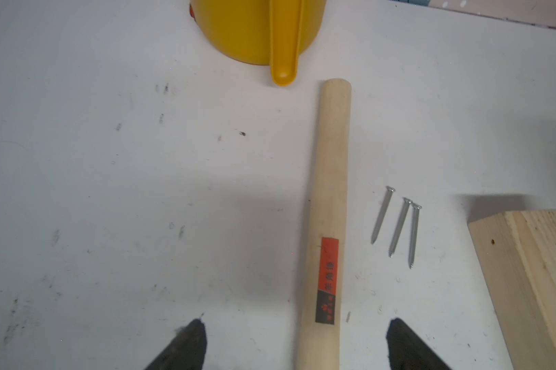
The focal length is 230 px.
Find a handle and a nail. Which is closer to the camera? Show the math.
Handle: at (317, 360), depth ~ 16.3 cm
Nail: at (390, 189), depth ~ 23.8 cm
Comparison: 16.3 < 23.8
Closer: handle
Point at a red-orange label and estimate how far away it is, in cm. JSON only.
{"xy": [326, 294], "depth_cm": 17.7}
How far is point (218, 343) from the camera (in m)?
0.177
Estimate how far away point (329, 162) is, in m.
0.219
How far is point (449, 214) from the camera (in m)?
0.237
